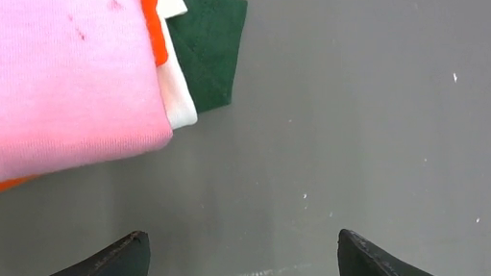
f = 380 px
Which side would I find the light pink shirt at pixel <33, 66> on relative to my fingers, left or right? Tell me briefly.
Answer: Left.
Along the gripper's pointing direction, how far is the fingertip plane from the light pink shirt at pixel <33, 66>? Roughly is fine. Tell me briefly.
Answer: Estimated 13 millimetres.
